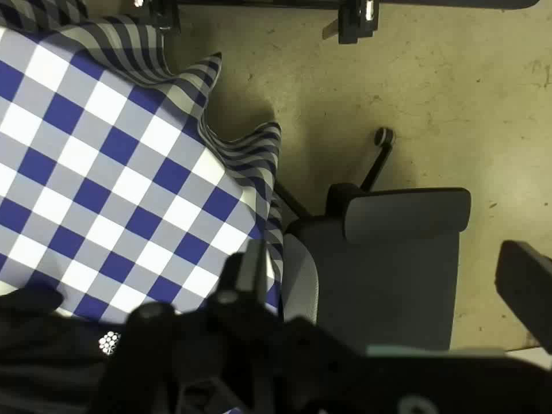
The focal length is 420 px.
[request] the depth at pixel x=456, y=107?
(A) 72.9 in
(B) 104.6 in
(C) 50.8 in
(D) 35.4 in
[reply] C
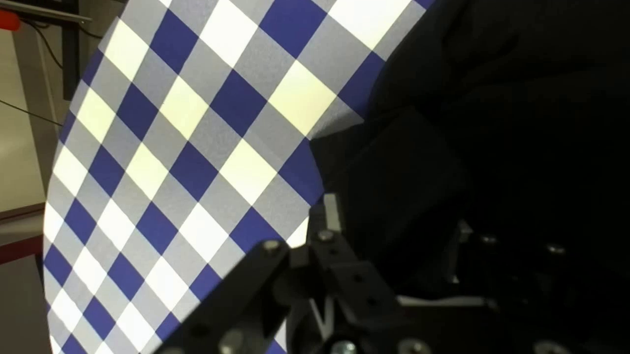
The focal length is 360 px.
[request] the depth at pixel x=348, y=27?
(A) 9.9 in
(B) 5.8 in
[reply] A
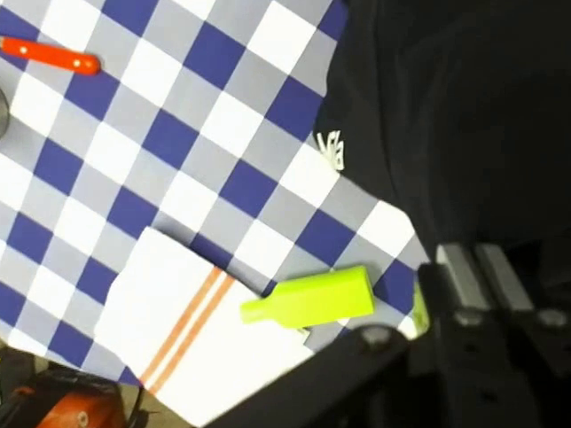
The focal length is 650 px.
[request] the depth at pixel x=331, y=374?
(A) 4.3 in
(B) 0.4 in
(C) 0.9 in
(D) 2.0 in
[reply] A
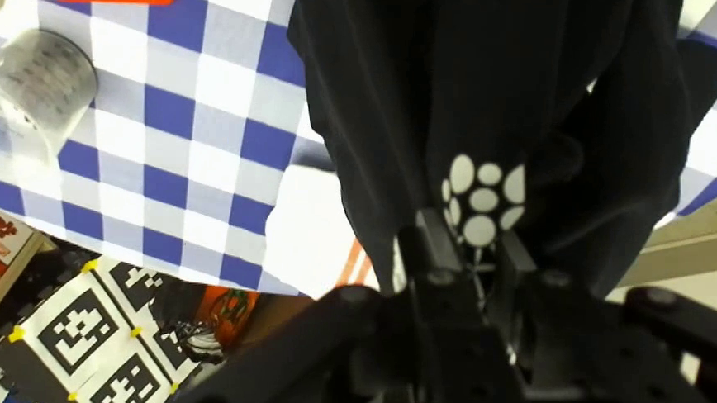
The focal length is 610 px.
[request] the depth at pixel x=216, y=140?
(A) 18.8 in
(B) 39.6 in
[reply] A
